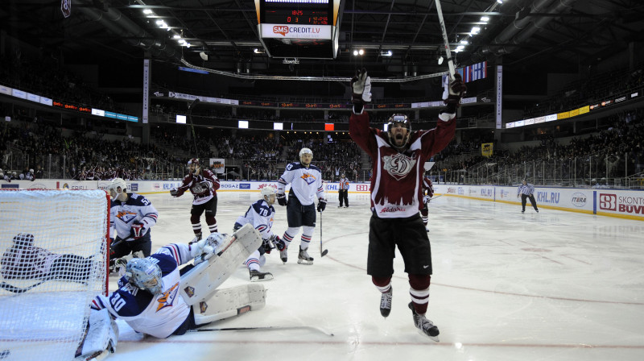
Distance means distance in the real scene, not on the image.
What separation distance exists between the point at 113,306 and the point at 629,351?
11.5ft

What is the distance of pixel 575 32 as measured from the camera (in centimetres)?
2494

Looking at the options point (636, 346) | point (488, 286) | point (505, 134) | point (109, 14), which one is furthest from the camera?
point (505, 134)

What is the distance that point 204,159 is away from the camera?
32750mm

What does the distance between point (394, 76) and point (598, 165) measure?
87.0ft

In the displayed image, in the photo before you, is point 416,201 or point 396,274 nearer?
point 416,201

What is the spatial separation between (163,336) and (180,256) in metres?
0.58

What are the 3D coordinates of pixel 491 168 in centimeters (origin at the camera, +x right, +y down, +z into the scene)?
(929, -64, 2152)

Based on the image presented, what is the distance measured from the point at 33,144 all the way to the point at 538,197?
25.4 metres

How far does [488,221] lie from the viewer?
37.2 feet

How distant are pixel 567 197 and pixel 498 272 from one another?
12570 millimetres

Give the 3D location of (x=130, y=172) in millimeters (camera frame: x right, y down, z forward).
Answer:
(-11040, -488, 22656)

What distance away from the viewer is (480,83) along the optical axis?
34.7 meters

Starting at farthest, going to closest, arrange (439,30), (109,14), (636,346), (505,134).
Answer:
(505,134) > (439,30) > (109,14) > (636,346)

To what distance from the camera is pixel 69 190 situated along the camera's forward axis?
2951mm

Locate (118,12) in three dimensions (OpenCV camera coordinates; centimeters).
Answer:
(-1121, -926, 2164)

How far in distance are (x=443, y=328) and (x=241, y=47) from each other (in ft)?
97.3

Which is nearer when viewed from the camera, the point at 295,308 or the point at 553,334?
the point at 553,334

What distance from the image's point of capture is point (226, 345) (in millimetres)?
2781

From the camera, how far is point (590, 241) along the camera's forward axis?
7.72 metres

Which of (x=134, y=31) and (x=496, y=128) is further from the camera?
(x=496, y=128)

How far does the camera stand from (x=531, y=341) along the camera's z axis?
2.87 metres

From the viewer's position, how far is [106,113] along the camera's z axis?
29531 millimetres
